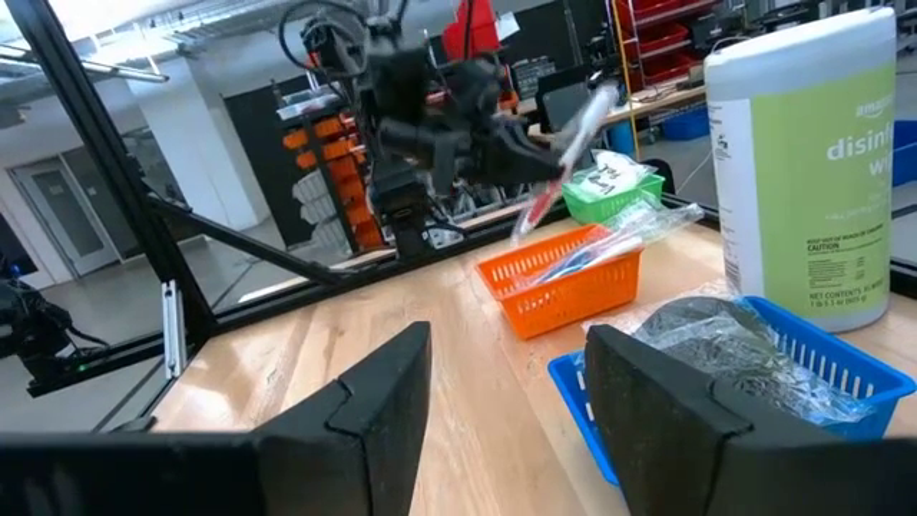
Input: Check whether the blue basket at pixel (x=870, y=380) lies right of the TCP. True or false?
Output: True
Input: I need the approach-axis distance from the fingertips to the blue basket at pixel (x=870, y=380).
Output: 100mm
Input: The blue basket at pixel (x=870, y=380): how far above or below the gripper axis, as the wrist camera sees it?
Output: Down: 81mm
